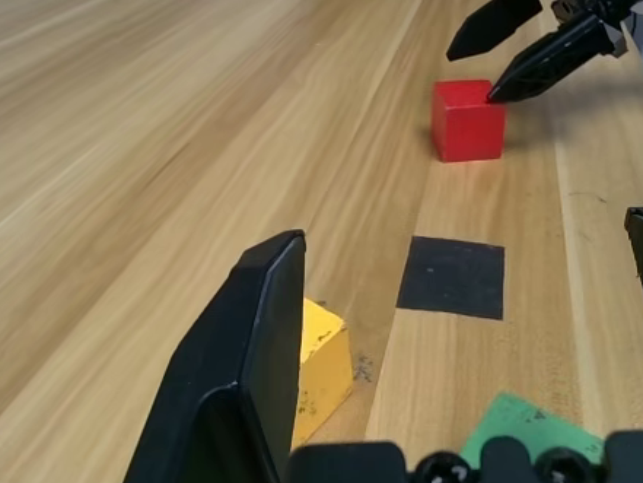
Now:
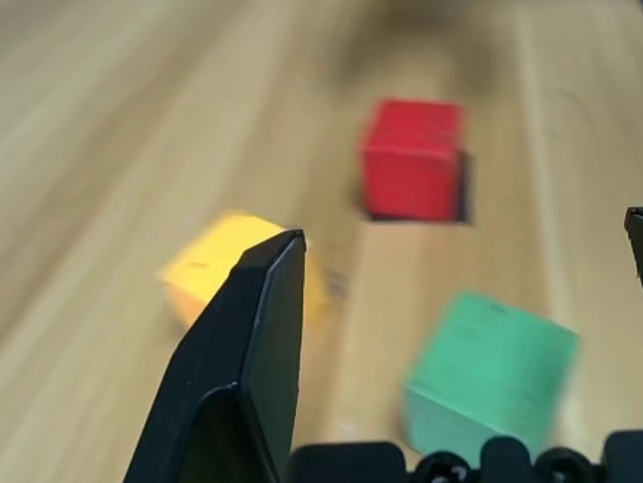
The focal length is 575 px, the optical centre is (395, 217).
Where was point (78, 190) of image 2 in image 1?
[112, 241]
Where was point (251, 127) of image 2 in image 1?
[289, 198]
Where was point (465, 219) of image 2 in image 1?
[497, 313]
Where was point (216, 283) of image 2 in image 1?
hidden
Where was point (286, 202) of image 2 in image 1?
[318, 276]
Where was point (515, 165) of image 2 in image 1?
[548, 263]
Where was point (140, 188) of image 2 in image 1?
[174, 247]
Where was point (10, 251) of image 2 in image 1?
[39, 296]
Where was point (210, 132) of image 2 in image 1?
[248, 198]
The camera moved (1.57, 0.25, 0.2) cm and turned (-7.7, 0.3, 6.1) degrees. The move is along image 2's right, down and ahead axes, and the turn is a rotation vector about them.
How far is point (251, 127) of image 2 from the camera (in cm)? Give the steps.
Match in image 1: (289, 198)
Lens distortion: small
Corrected for the turn = (289, 198) rotated by (7.7, -0.3, -6.1) degrees = (279, 132)
Parallax in x = 279 - 251 = 28 px
Pixels from centre = 279 - 395 = -116 px
Depth = (focal length · move right - pixels from centre · move ahead) / parallax = (575 · 1.57 - (-116) · 0.2) / 28 = (902.75 - (-23.2)) / 28 = 925.95 / 28 = 33.1 cm
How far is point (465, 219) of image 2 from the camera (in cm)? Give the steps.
Match in image 1: (497, 313)
Lens distortion: small
Corrected for the turn = (497, 313) rotated by (7.7, -0.3, -6.1) degrees = (498, 224)
Parallax in x = 498 - 465 = 33 px
Pixels from centre = 498 - 395 = 103 px
Depth = (focal length · move right - pixels from centre · move ahead) / parallax = (575 · 1.57 - 103 · 0.2) / 33 = (902.75 - 20.6) / 33 = 882.15 / 33 = 26.7 cm
